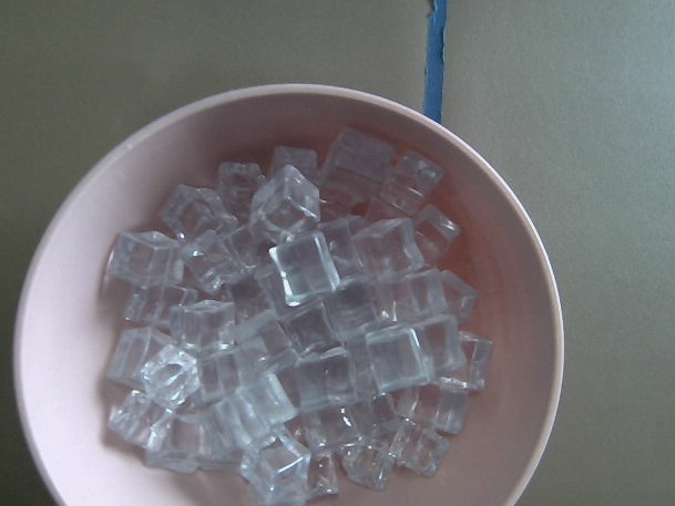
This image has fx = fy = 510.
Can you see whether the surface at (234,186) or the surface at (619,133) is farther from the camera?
The surface at (619,133).

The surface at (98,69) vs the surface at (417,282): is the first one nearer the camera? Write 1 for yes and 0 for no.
0

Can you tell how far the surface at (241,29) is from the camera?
27.6 cm.

